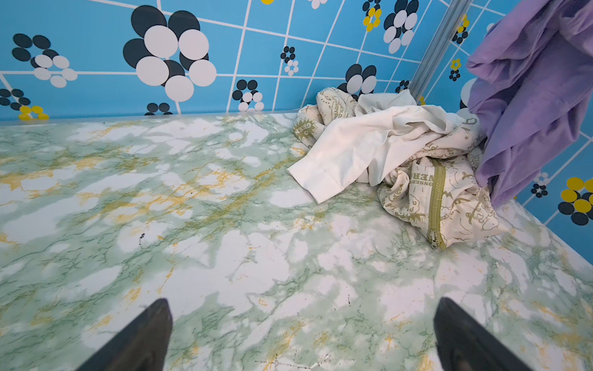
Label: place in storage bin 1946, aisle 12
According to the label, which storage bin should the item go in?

The item should go in storage bin 1946.

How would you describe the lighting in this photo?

Bright and fairly even

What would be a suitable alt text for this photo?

Crumpled cloths lie on a green-and-white marble-patterned surface in front of a blue wall with flower designs.

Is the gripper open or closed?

The gripper is open, with its two dark fingers spread apart.

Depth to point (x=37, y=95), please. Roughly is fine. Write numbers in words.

four hundred fifty-seven millimetres

